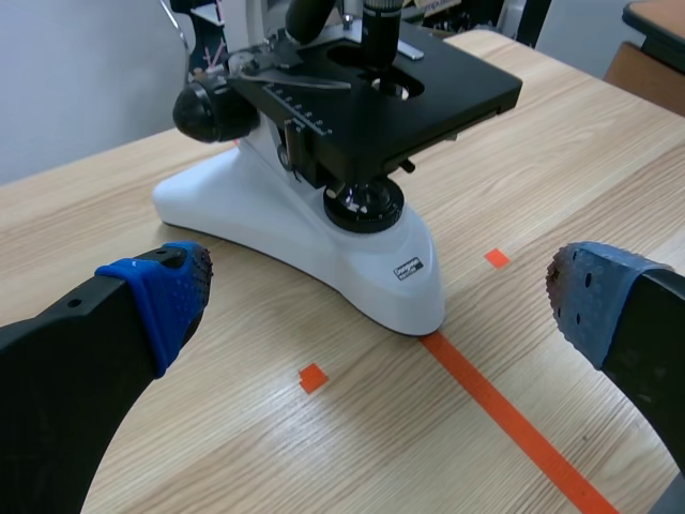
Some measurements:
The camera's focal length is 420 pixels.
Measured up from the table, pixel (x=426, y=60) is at 188 millimeters.
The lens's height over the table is 310 millimeters.
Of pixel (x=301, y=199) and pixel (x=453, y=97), pixel (x=453, y=97) is higher.
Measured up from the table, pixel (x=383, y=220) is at 84 millimeters.
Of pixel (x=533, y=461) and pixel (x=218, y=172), pixel (x=218, y=172) is higher.
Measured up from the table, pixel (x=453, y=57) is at 188 millimeters.
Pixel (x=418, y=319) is 27 millimeters above the table.
